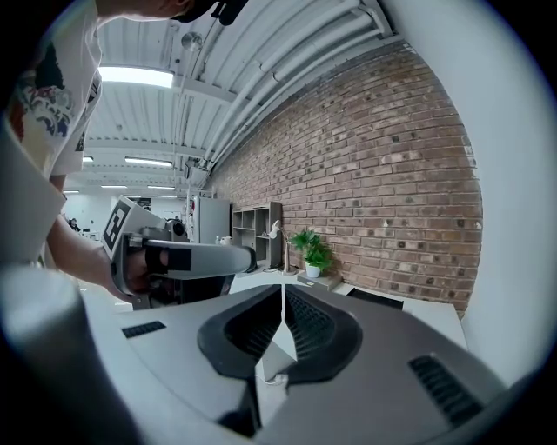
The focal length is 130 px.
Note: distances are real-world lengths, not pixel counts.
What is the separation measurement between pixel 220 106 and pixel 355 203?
2344 mm

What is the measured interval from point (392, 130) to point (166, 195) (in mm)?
5599

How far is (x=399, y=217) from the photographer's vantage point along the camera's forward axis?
22.12 inches

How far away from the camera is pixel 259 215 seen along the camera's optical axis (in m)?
1.382

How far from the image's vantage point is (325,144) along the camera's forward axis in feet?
2.915

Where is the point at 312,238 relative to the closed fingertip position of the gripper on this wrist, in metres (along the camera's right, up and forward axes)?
(0.200, -0.057, 0.732)

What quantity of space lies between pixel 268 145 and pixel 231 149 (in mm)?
1377

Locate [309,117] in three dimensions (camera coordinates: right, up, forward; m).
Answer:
(0.243, 0.930, 0.989)

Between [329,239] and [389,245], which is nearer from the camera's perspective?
[389,245]

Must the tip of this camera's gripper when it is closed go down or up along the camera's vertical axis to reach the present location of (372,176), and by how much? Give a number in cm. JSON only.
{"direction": "up", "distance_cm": 31.5}

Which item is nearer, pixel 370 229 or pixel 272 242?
pixel 370 229

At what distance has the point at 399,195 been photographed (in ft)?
1.828

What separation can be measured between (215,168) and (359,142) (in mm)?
3752

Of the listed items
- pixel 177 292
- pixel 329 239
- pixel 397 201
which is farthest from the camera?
pixel 329 239

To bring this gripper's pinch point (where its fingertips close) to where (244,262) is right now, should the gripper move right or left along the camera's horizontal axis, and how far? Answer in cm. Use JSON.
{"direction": "left", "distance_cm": 2.6}

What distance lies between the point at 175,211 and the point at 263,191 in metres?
4.335

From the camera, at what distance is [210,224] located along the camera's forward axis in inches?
76.70

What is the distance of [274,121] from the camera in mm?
1366

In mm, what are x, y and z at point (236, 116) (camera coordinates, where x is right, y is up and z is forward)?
(-643, 1471, 1511)

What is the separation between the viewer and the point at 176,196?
3.859 m

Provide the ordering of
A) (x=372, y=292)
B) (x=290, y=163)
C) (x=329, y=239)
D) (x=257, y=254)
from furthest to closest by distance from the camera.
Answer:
(x=257, y=254)
(x=290, y=163)
(x=329, y=239)
(x=372, y=292)

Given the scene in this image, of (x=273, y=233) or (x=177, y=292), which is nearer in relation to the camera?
(x=177, y=292)

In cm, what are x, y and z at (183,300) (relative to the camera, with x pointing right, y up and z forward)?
(-12.1, -9.6, 12.5)

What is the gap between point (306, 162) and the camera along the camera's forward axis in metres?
1.032

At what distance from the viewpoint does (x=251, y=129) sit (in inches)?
70.00

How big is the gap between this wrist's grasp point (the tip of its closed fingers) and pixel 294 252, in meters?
1.058

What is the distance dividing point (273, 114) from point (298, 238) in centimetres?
156.0
